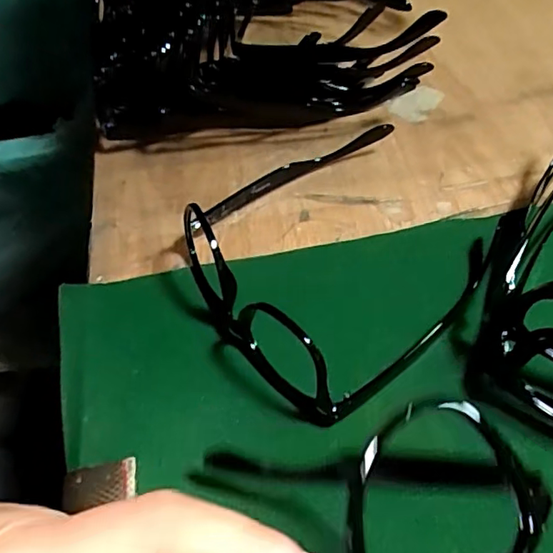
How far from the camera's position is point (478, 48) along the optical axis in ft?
1.385

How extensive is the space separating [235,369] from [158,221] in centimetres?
12.0

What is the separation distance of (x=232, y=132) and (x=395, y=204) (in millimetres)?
129

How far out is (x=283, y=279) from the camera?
0.322 meters

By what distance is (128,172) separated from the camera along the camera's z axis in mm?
386

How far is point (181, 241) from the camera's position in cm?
35.0

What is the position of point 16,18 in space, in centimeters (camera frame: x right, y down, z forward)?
(-38.4, -38.3, 83.6)

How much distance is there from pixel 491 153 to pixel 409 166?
59 millimetres

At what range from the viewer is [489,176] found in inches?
13.84

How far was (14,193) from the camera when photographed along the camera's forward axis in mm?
607

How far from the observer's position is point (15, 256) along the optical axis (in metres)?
0.696

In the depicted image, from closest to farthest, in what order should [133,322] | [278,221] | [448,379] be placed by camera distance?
1. [448,379]
2. [133,322]
3. [278,221]

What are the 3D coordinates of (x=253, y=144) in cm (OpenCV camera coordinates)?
(-1.6, -9.3, 39.0)

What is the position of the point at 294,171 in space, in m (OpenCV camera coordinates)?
(0.012, -0.069, 0.362)

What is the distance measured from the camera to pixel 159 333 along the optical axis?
0.315m

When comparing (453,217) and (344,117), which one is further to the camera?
(344,117)

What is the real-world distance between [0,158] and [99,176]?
0.843ft

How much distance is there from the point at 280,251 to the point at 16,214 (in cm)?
41.8

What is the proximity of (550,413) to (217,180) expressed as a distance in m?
0.242

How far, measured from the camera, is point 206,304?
0.322 meters

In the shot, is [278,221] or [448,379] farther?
[278,221]

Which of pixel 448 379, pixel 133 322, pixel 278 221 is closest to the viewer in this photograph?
pixel 448 379
